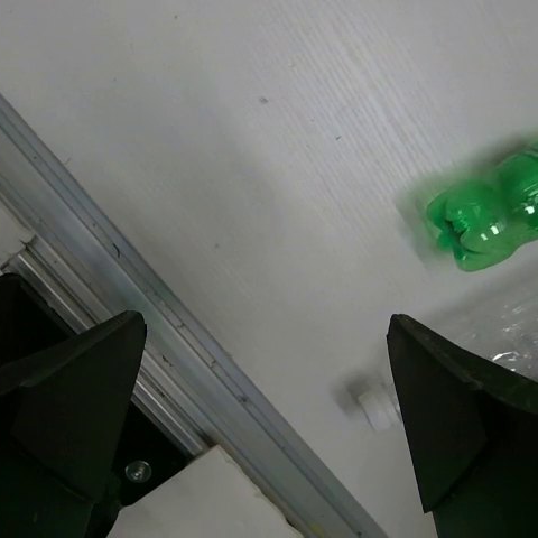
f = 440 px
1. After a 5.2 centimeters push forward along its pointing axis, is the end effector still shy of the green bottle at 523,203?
Yes.
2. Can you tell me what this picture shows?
A gripper's two dark fingers are over a pale surface with a metal rail along it, with a green plastic bottle and a clear one with a white cap at the right.
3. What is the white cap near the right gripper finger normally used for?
Closing a bottle
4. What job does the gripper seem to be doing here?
Possibly picking up or sorting plastic bottles
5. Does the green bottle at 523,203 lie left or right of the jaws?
Right.
